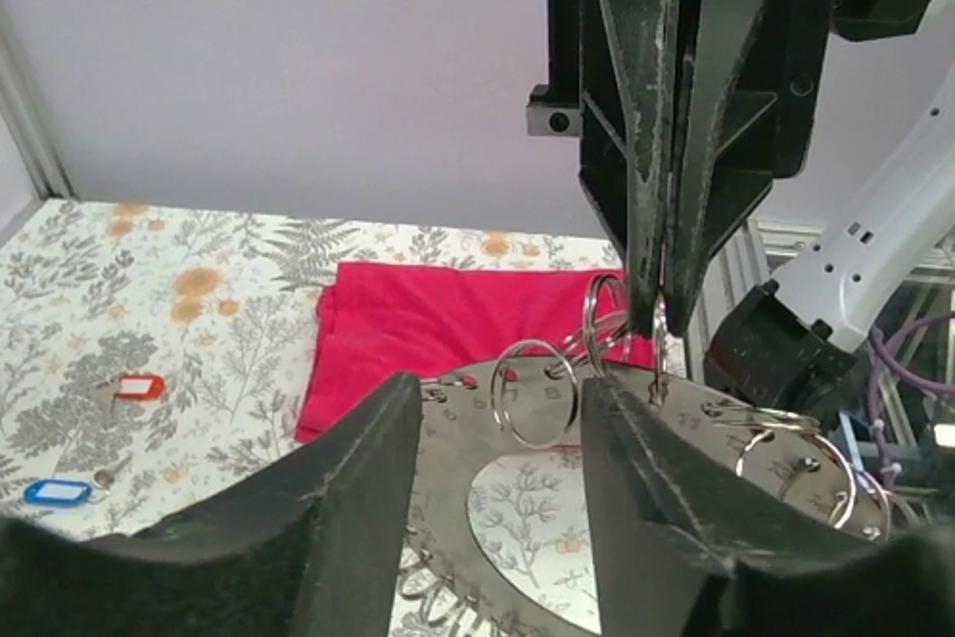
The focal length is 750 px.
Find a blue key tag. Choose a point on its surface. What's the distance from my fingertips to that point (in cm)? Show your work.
Where the fingertips would meet: at (495, 391), depth: about 14.9 cm
Blue key tag: at (64, 494), depth: about 55.5 cm
Ahead = object depth - fingertip depth = 55.5 - 14.9 = 40.6 cm
Right of the fingertips: about -33.5 cm
Down from the fingertips: about 12.9 cm
Straight-line distance = sqrt(ahead^2 + right^2 + down^2) = sqrt(40.6^2 + (-33.5)^2 + 12.9^2) = 54.2 cm
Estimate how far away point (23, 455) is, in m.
0.581
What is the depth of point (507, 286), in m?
0.722
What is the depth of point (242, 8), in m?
0.732
